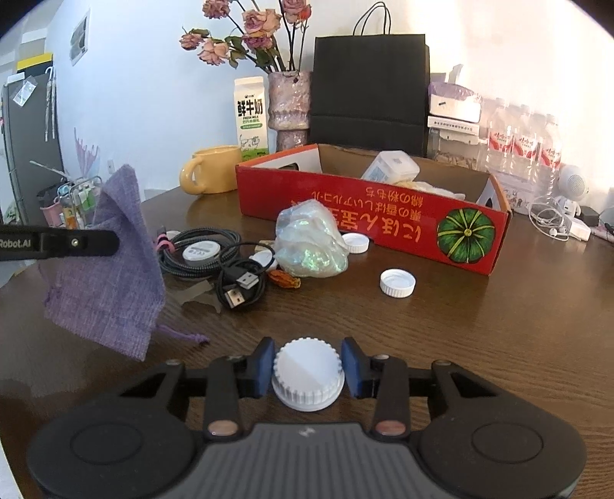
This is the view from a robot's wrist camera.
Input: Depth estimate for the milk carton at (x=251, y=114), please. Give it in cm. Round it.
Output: roughly 58 cm
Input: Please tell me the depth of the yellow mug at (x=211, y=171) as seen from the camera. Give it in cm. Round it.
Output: roughly 46 cm
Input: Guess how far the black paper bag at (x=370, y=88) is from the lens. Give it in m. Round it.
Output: roughly 0.48 m
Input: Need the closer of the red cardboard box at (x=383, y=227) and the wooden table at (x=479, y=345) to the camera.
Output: the wooden table
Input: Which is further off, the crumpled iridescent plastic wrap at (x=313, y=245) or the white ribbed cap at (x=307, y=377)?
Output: the crumpled iridescent plastic wrap
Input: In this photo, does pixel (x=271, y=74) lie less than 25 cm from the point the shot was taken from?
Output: no
